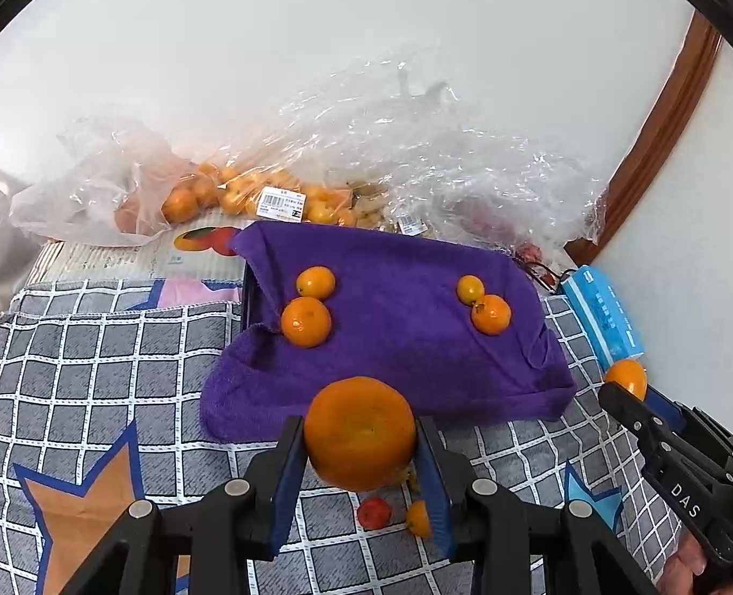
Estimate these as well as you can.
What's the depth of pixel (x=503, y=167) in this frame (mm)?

338mm

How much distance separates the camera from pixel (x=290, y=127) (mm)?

329mm

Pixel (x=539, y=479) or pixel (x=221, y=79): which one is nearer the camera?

pixel (x=539, y=479)

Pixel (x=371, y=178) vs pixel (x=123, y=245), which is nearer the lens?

pixel (x=123, y=245)

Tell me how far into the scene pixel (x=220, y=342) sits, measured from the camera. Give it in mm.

251mm

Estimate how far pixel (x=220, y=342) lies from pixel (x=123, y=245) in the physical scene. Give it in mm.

163mm

